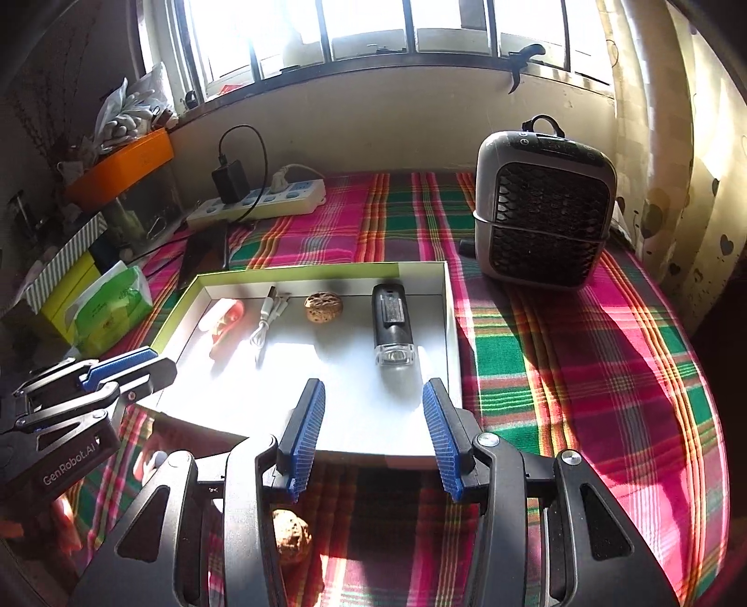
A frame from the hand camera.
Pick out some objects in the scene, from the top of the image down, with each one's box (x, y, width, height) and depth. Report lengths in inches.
gray portable heater: [473, 115, 144, 175]; 6.7 in
black power adapter: [211, 154, 39, 51]; 15.4 in
white power strip: [187, 179, 138, 51]; 14.8 in
white shallow box: [140, 262, 322, 206]; 7.0 in
black flashlight: [372, 283, 44, 83]; 7.4 in
white USB cable: [249, 286, 40, 77]; 10.0 in

